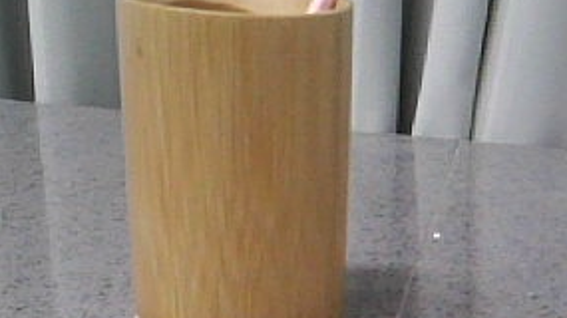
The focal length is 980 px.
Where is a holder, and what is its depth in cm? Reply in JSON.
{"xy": [235, 177], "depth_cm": 31.7}
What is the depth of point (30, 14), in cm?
71.7
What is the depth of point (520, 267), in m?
0.463
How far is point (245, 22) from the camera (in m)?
0.299
